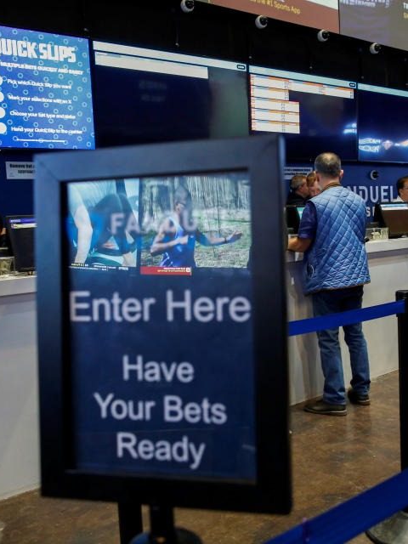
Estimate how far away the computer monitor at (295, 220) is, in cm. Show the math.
Edges: (294, 204), (294, 234)
Physical size ~ 20.0 cm
Size in the image = 234 - 204 = 30 px
Focal length ~ 570 px
Depth = focal length * physical size / size in the image = 570 * 20.0 / 30 = 380.0 cm
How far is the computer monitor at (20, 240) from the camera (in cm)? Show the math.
Edges: (20, 215), (22, 272)
Physical size ~ 28.2 cm
Size in the image = sqrt((22 - 20)**2 + (272 - 215)**2) = 57 px
Depth = focal length * physical size / size in the image = 570 * 28.2 / 57 = 282.0 cm
